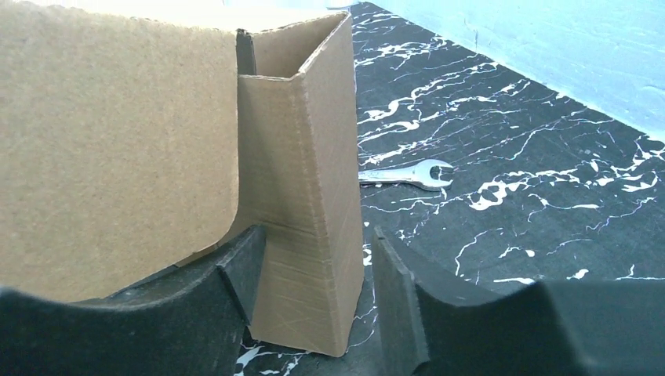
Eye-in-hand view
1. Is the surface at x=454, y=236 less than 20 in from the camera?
Yes
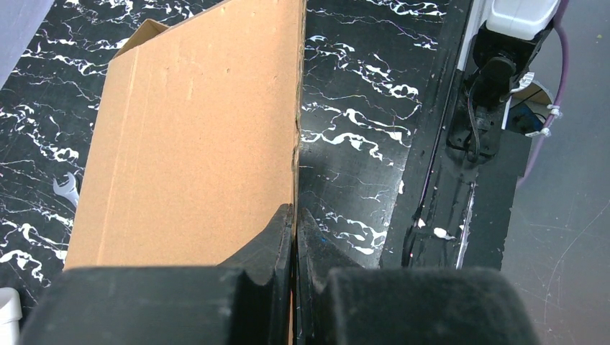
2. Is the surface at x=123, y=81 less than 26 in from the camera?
Yes
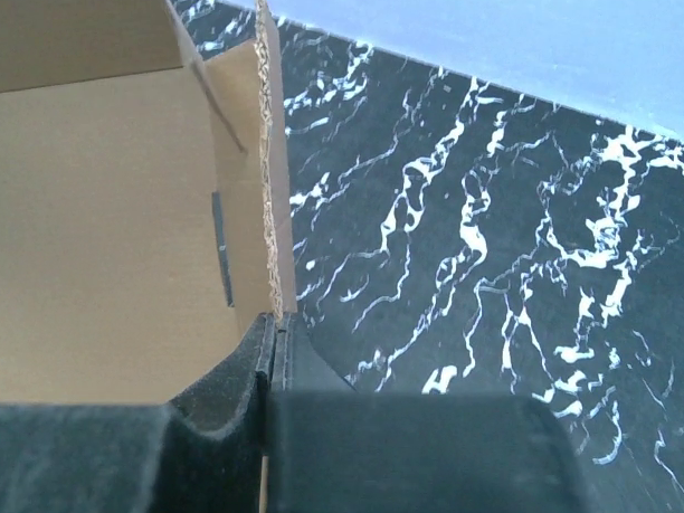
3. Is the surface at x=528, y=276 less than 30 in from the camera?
Yes
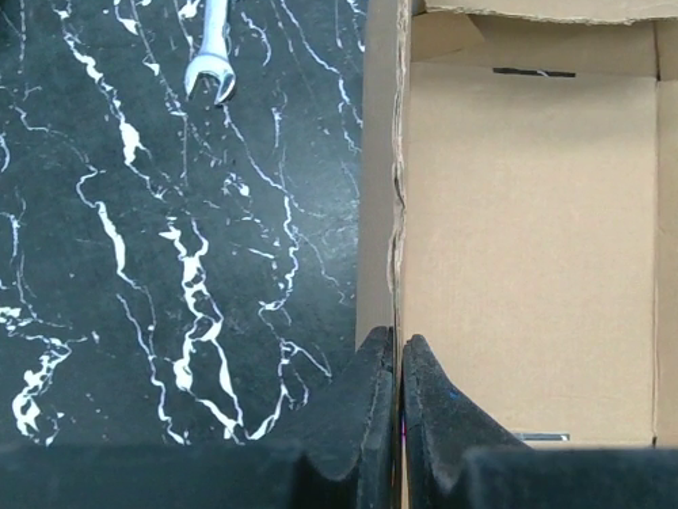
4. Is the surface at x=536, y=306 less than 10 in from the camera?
No
